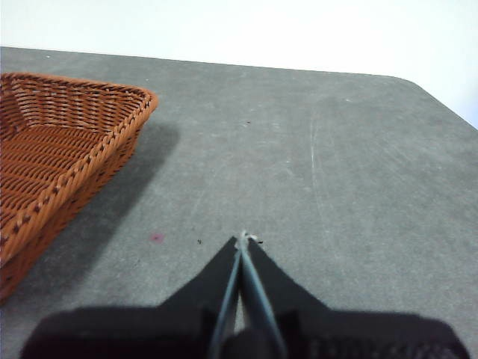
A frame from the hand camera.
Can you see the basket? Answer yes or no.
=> yes
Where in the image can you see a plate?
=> This photo doesn't show any plate.
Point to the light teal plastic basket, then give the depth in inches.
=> I can't tell, because I don't see any light teal plastic basket.
